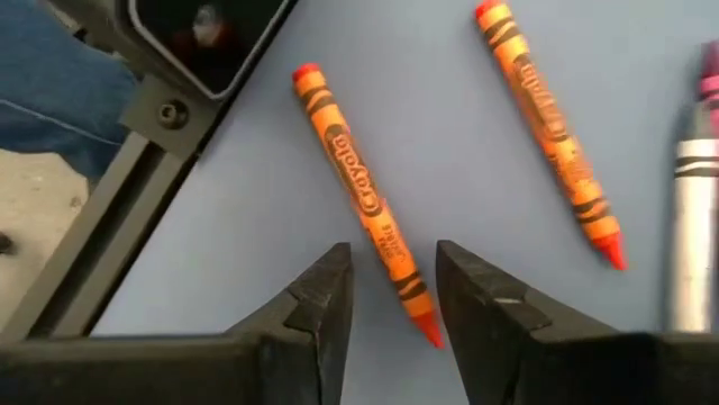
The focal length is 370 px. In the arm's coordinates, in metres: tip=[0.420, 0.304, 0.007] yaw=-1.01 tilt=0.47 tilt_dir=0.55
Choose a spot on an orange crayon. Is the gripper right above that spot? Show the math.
Orange crayon: at (371, 206)
Going straight down, the gripper lands at: (395, 264)
Error right in the picture: about -0.007 m
Error up in the picture: about 0.017 m
Picture right, in the arm's axes = (cos(yaw), sin(yaw)) = (cos(-1.01), sin(-1.01)) = (0.532, -0.847)
Picture up, in the arm's axes = (-sin(yaw), cos(yaw)) = (0.847, 0.532)
Move = error right * picture right + error up * picture up = -0.007 * (0.532, -0.847) + 0.017 * (0.847, 0.532) = (0.011, 0.015) m
New position = tip + move = (0.420, 0.304) + (0.011, 0.015) = (0.431, 0.319) m
Distance to move = sqrt(0.011^2 + 0.015^2) = 0.019 m
Lined up (within 0.02 m)? 0.019 < 0.02, so yes
